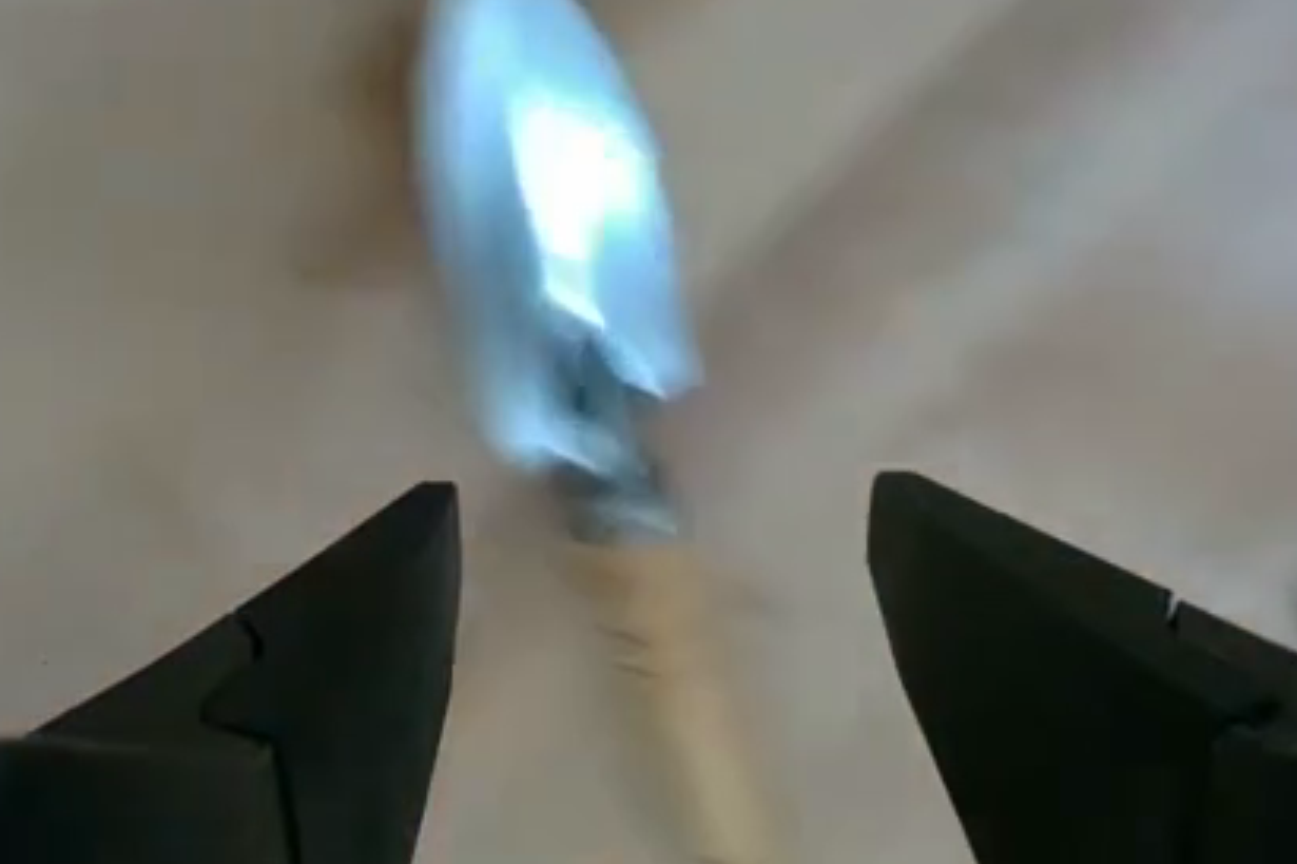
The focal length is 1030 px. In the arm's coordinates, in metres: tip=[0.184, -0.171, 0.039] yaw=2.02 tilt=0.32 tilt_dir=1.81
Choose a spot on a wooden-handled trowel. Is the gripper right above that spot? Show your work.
Wooden-handled trowel: at (545, 229)
Where the gripper would land: (551, 366)
Offset right in the image ~ -0.001 m
Offset up in the image ~ 0.021 m
Image right, in the arm's axes = (cos(yaw), sin(yaw)) = (cos(2.02), sin(2.02)) = (-0.434, 0.901)
Image up, in the arm's axes = (-sin(yaw), cos(yaw)) = (-0.901, -0.434)
Move = offset right * image right + offset up * image up = -0.001 * (-0.434, 0.901) + 0.021 * (-0.901, -0.434) = (-0.018, -0.010) m
Target = tip + move = (0.184, -0.171) + (-0.018, -0.010) = (0.166, -0.181) m
Distance to move = sqrt((-0.018)**2 + (-0.010)**2) = 0.021 m
Lined up (within 0.02 m)? 0.021 >= 0.02, so no
